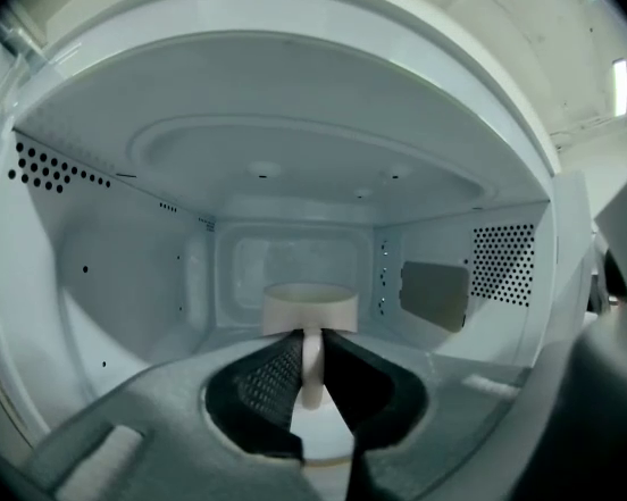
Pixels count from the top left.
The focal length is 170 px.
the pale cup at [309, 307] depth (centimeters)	12
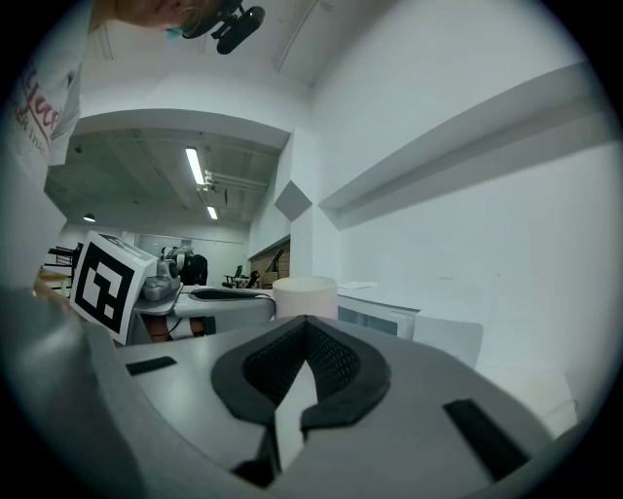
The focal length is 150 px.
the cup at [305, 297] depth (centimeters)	16
